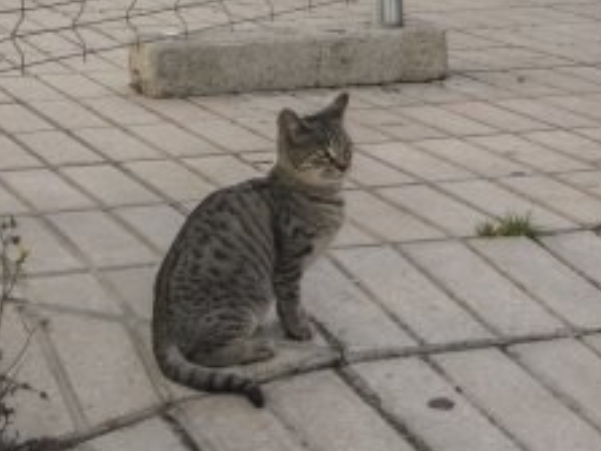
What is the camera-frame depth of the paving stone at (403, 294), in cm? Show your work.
Edge pixels: (335, 253), (490, 334)
Actual size across the view ~ 33.8 cm
Apparent size = sqrt((490 - 335)**2 + (334 - 253)**2) = 175 px
Focal length ~ 1980 px
Distance from the camera = focal length * actual size / apparent size = 1980 * 33.8 / 175 = 382.4 cm
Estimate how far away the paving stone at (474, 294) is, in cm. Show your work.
Edge pixels: (405, 248), (562, 326)
Actual size across the view ~ 34.2 cm
Apparent size = sqrt((562 - 405)**2 + (326 - 248)**2) = 175 px
Distance from the camera = focal length * actual size / apparent size = 1980 * 34.2 / 175 = 386.9 cm
